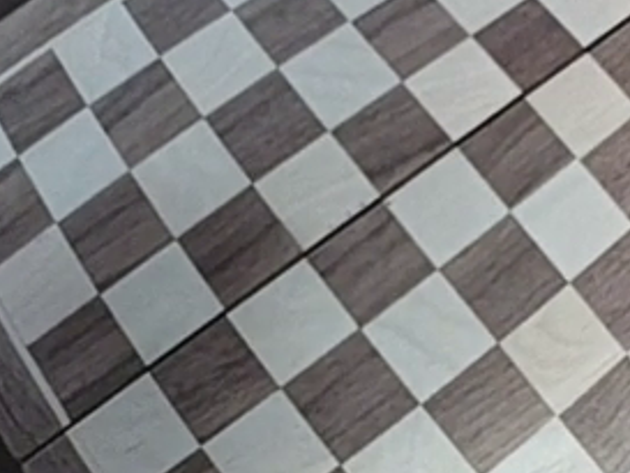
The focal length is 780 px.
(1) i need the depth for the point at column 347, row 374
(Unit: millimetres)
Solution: 235 mm
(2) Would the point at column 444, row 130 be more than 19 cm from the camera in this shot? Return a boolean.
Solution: true
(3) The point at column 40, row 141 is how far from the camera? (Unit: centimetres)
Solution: 26.1 cm
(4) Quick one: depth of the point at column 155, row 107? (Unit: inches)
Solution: 10.3 in
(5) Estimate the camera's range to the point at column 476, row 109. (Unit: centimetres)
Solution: 25.5 cm
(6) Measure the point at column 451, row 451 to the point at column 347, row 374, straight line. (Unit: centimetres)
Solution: 3.9 cm
